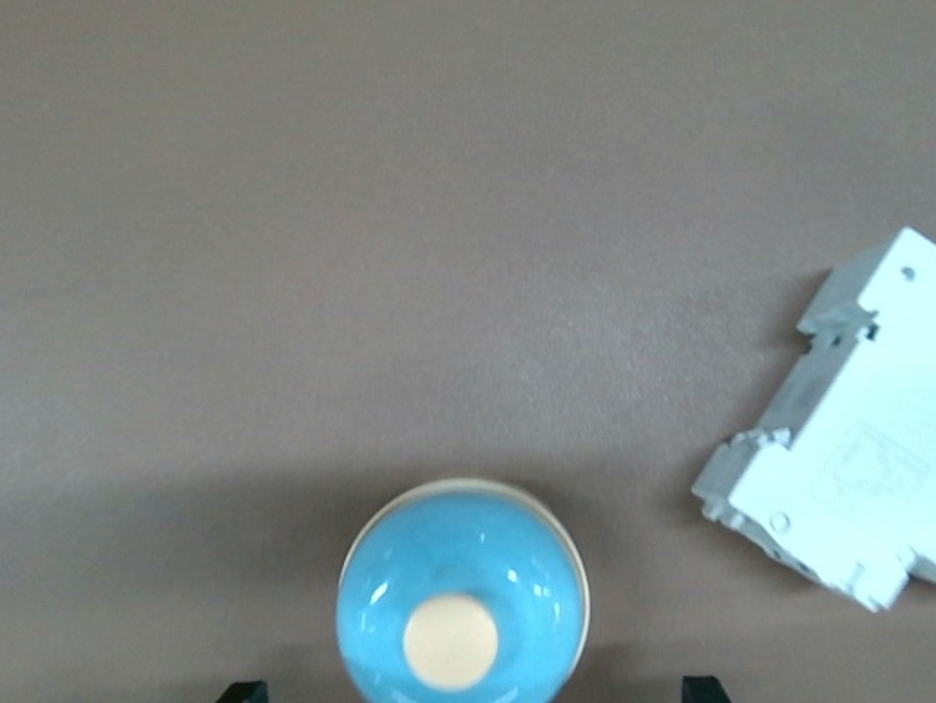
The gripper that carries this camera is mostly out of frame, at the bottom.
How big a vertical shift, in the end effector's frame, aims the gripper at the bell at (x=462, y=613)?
0.025 m up
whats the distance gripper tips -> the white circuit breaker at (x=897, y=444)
0.110 m
